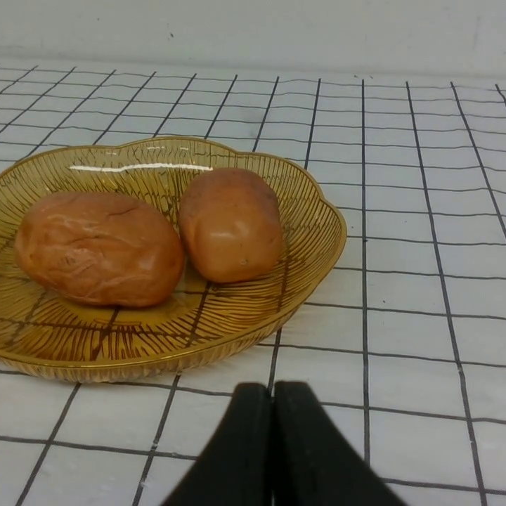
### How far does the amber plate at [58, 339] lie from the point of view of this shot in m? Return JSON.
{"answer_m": 0.352}

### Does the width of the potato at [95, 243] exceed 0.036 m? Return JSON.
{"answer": true}

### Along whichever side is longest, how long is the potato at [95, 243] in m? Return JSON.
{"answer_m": 0.092}

